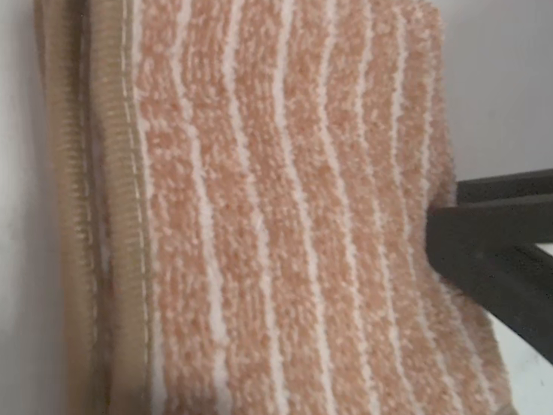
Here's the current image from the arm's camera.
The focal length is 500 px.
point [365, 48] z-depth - 0.149 m
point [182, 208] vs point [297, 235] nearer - point [182, 208]
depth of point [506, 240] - 0.161 m
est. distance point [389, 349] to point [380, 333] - 0.005 m
